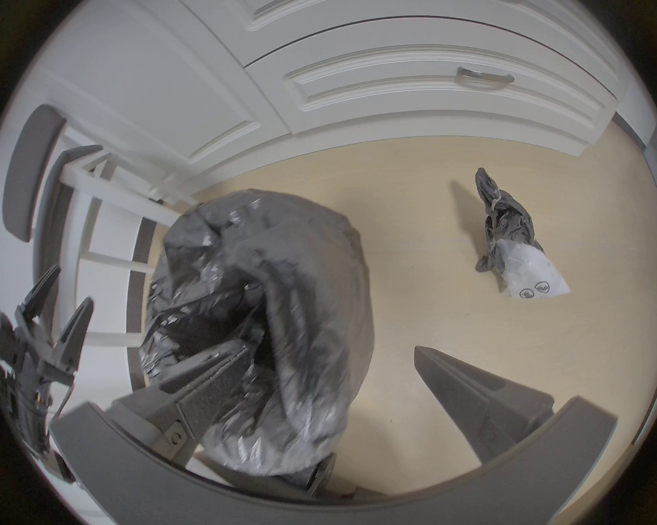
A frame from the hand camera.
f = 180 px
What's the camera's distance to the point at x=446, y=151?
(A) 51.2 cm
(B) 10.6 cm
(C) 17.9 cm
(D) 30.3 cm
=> D
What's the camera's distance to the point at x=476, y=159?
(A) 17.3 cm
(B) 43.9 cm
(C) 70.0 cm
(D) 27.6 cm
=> D
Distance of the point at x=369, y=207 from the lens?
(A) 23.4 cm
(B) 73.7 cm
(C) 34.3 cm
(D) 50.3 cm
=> C
